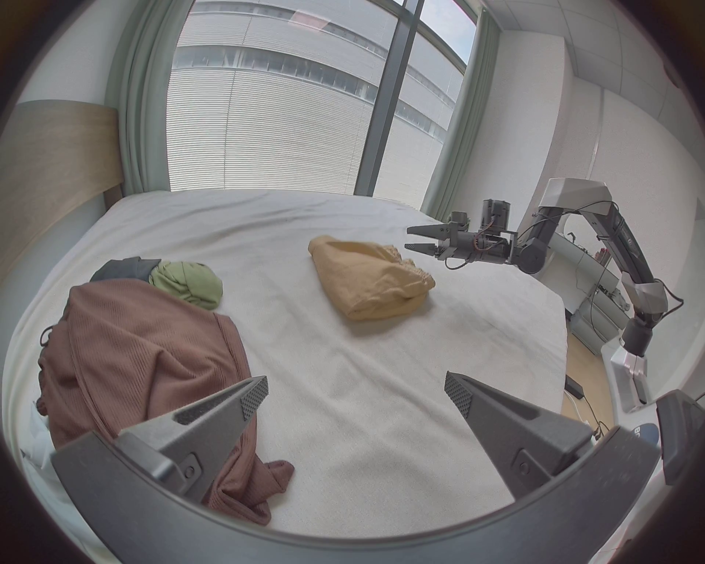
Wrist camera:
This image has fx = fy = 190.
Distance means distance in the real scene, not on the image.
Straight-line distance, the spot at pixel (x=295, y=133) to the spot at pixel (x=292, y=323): 125.6 centimetres.
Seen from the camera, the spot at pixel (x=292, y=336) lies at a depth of 25.8 centimetres.
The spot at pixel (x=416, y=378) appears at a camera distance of 24.5 centimetres.
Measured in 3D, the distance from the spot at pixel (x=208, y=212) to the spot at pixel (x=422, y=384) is 75.2 centimetres.
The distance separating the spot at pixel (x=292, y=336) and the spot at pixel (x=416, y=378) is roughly 18.6 centimetres.
